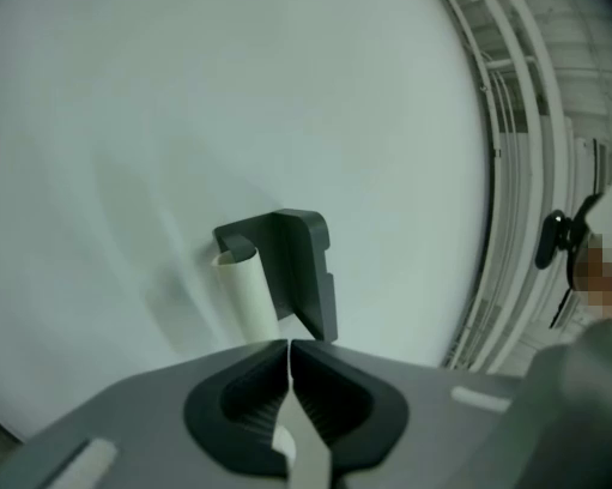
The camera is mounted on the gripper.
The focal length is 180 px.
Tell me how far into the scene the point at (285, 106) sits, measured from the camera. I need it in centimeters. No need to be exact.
20 cm

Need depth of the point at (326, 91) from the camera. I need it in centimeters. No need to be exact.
23 cm

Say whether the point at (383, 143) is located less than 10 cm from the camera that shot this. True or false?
false

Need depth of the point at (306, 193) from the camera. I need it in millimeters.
239 mm

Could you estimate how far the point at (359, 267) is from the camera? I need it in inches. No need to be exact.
12 in

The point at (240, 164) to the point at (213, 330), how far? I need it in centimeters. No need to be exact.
22 cm

